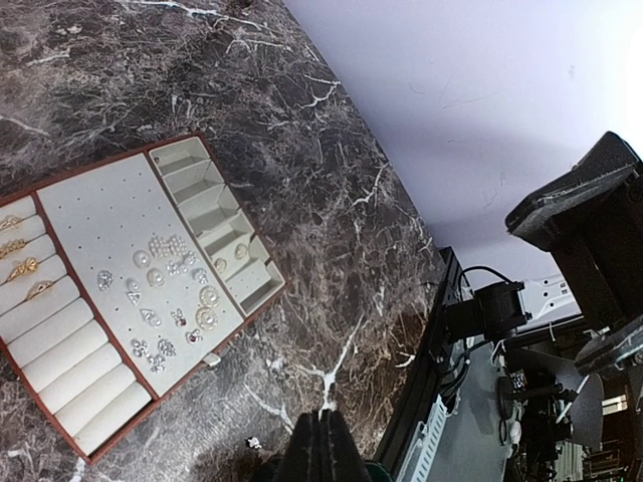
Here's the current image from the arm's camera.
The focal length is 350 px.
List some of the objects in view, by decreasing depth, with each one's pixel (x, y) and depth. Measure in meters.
1. white power strip: [417, 464], 0.373 m
2. silver earring: [199, 275], 0.228 m
3. silver earring: [190, 258], 0.227 m
4. silver earring: [173, 269], 0.218 m
5. silver earring: [194, 336], 0.211 m
6. silver earring: [180, 319], 0.209 m
7. silver earring: [166, 347], 0.194 m
8. silver earring: [150, 316], 0.194 m
9. silver earring: [140, 348], 0.182 m
10. silver earring: [104, 278], 0.180 m
11. white jewelry tray: [98, 339], 0.167 m
12. gold ring: [39, 287], 0.149 m
13. gold ring: [30, 265], 0.148 m

